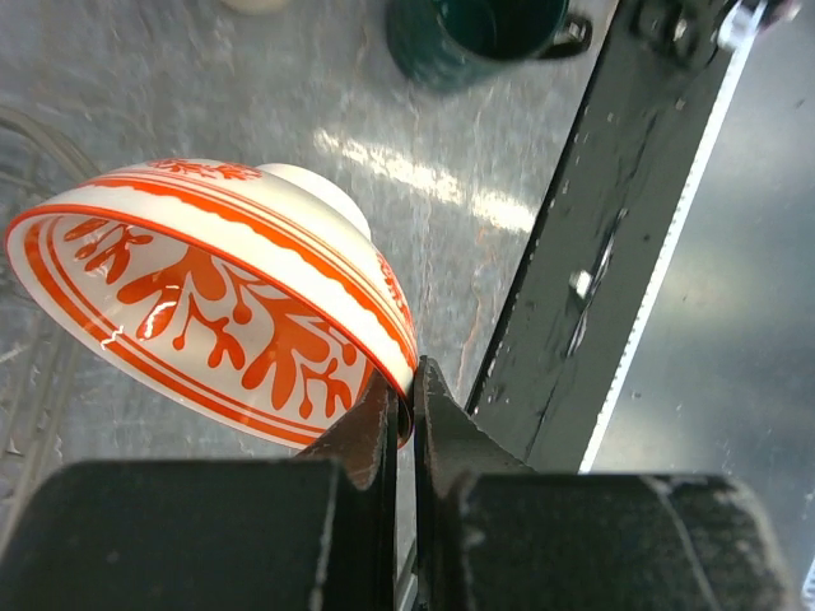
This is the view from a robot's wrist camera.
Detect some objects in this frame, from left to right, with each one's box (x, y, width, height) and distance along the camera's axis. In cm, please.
- metal wire dish rack: [0, 106, 98, 444], 28.3 cm
- dark green mug: [386, 0, 206, 93], 26.8 cm

